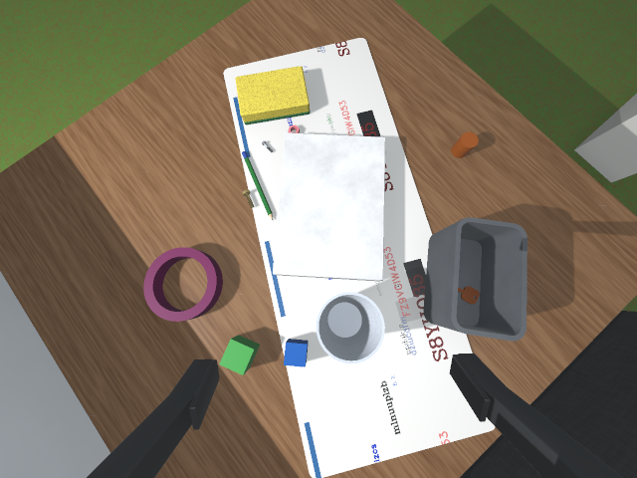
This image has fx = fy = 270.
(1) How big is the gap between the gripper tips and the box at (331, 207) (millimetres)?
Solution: 280 mm from the fingertips.
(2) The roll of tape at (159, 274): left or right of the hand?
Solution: Left.
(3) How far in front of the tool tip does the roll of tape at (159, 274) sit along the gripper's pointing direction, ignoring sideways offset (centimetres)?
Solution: Approximately 26.1 cm.
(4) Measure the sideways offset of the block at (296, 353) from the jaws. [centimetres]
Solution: That's 3.2 cm to the left.
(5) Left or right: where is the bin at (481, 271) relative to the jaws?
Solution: right
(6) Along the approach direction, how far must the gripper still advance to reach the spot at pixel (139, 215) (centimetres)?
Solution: Roughly 31.9 cm.
